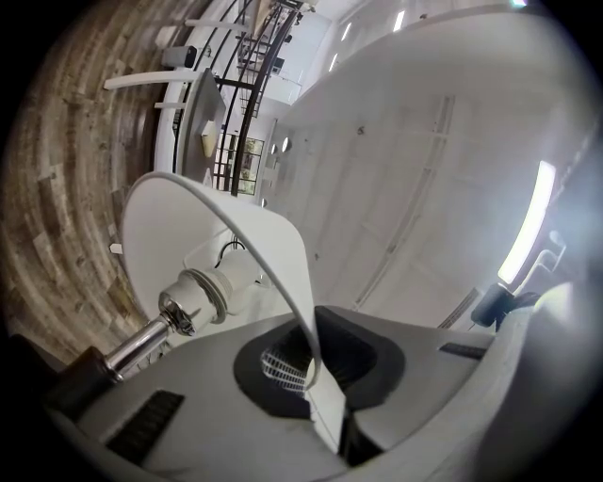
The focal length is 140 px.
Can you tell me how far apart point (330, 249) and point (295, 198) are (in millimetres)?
2193

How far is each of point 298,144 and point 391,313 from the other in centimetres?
540.2

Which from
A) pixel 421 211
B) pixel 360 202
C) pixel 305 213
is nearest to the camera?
pixel 421 211

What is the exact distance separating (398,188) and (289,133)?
184.06 inches

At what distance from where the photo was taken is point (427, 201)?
67.98 inches

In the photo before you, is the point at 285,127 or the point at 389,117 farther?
the point at 285,127

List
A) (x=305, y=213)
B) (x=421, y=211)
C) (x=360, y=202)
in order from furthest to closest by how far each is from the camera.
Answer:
(x=305, y=213)
(x=360, y=202)
(x=421, y=211)

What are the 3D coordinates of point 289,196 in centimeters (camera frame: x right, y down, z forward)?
(-57.0, -153.3, 490.2)

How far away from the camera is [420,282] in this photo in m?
1.863

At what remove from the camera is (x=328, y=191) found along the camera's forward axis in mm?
3424

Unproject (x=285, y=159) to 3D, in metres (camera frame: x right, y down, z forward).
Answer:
(-0.807, -3.109, 5.070)

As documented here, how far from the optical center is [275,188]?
5.539 meters

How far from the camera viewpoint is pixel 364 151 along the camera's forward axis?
2.493 metres

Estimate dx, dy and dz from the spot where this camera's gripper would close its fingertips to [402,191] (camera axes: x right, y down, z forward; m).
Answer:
(1.595, -0.846, 1.914)

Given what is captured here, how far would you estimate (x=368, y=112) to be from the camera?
7.283 ft

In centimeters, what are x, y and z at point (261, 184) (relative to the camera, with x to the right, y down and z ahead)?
(-212.4, -261.4, 640.4)

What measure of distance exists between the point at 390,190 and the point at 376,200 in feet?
1.032

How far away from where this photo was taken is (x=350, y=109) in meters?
2.533

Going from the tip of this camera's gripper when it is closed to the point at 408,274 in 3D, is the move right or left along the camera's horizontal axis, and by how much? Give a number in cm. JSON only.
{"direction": "right", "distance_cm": 169.6}

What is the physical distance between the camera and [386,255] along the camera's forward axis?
2350 mm

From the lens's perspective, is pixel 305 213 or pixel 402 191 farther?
pixel 305 213

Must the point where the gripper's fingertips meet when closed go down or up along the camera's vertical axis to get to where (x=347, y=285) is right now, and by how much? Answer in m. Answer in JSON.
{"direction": "down", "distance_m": 1.020}

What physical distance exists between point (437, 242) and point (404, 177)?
115.7 centimetres

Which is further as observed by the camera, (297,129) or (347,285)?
(297,129)

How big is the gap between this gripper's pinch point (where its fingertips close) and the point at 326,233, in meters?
3.509

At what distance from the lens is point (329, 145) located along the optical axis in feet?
10.622

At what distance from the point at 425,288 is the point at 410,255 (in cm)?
59.0
